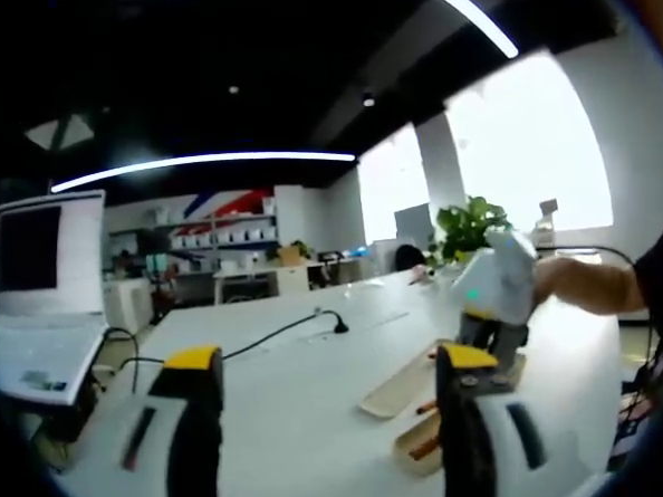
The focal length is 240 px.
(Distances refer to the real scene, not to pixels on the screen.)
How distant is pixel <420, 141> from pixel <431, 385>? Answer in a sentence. It comes to 3.19 metres.
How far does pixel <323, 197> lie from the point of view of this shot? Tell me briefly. Maybe 5.60 metres.
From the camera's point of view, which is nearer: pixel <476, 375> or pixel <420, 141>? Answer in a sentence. It's pixel <476, 375>.
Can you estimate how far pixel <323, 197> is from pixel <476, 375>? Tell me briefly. Roughly 5.69 metres in a straight line.
